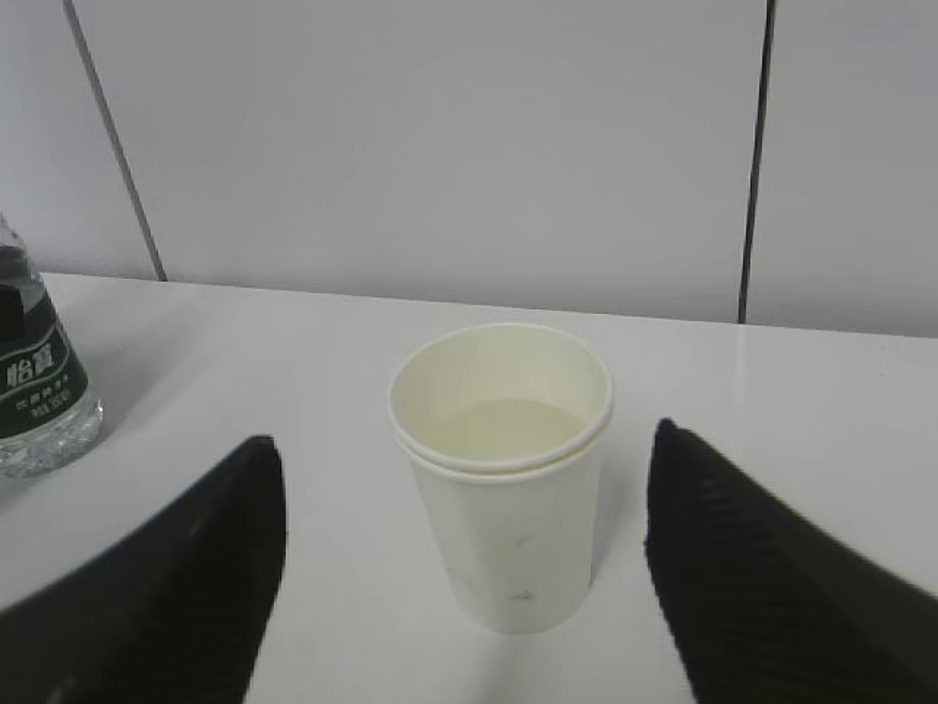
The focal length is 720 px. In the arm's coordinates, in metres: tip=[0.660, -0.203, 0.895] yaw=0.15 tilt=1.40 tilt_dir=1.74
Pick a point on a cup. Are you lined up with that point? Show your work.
Cup: pixel (500, 407)
Spot straight below the gripper: below the image
Error right in the image ≈ 0.009 m
Error up in the image ≈ 0.124 m
Image right, in the arm's axes = (cos(yaw), sin(yaw)) = (cos(0.15), sin(0.15)) = (0.989, 0.149)
Image up, in the arm's axes = (-sin(yaw), cos(yaw)) = (-0.149, 0.989)
Move = error right × image right + error up × image up = 0.009 × (0.989, 0.149) + 0.124 × (-0.149, 0.989) = (-0.010, 0.124) m
Goal = tip + move = (0.660, -0.203) + (-0.010, 0.124) = (0.650, -0.079) m
Distance to move = √((-0.010)² + 0.124²) = 0.124 m
Lined up (within 0.02 m)? 0.124 ≥ 0.02, so no
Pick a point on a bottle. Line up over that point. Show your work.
Bottle: pixel (50, 407)
Spot straight below the gripper: below the image
Error right in the image ≈ -0.207 m
Error up in the image ≈ 0.187 m
Image right, in the arm's axes = (cos(yaw), sin(yaw)) = (cos(0.15), sin(0.15)) = (0.989, 0.149)
Image up, in the arm's axes = (-sin(yaw), cos(yaw)) = (-0.149, 0.989)
Move = error right × image right + error up × image up = -0.207 × (0.989, 0.149) + 0.187 × (-0.149, 0.989) = (-0.233, 0.154) m
Goal = tip + move = (0.660, -0.203) + (-0.233, 0.154) = (0.427, -0.049) m
Distance to move = √((-0.233)² + 0.154²) = 0.279 m
Lined up to begin with (within 0.02 m)? 0.279 ≥ 0.02, so no
